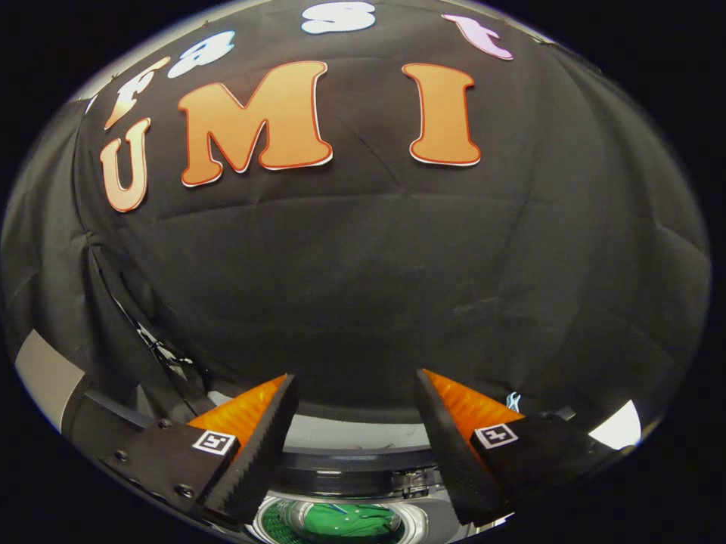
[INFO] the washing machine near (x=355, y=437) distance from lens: 87.5 centimetres
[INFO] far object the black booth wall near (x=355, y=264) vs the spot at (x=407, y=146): the black booth wall near (x=355, y=264)
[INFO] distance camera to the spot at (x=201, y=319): 75.6 centimetres
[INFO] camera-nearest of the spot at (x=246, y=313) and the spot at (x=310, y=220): the spot at (x=310, y=220)
